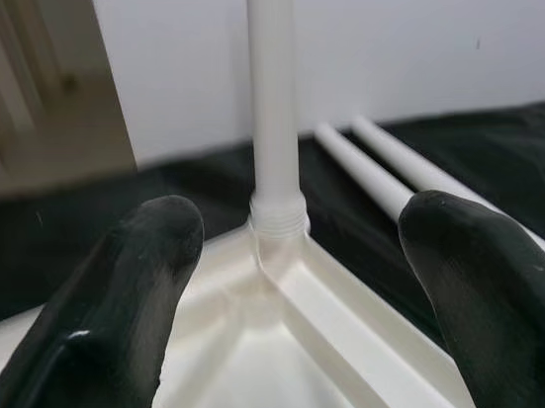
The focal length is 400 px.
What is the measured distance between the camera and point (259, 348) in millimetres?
262

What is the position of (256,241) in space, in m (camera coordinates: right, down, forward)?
(-0.012, 0.027, 0.300)

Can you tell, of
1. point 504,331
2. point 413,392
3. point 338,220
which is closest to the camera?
point 504,331

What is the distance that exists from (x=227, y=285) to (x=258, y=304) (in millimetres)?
31

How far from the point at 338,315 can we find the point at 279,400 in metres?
0.068

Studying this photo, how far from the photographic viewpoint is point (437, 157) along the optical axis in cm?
52.3

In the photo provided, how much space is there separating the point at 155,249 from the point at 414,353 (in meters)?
0.216

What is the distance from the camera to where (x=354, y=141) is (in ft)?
1.856

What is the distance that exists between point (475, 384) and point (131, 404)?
0.198ft

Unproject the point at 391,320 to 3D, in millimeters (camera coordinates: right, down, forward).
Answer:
(75, 74, 258)

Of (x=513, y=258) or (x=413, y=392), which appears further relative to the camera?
(x=413, y=392)

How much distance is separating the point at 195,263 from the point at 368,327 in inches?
7.80

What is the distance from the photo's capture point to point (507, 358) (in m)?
0.064

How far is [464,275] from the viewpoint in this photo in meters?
0.074

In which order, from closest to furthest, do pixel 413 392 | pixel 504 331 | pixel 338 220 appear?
pixel 504 331 → pixel 413 392 → pixel 338 220

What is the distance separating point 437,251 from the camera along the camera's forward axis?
0.278 feet

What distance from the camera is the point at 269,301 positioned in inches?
11.23

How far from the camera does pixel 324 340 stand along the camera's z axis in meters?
0.261

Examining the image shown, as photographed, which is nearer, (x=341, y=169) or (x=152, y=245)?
(x=152, y=245)

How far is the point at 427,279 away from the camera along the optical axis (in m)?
0.090

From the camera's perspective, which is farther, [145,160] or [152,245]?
[145,160]

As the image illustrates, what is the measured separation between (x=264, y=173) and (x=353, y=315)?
4.47 inches

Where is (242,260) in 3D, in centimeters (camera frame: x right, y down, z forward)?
(-2.3, 4.4, 31.9)
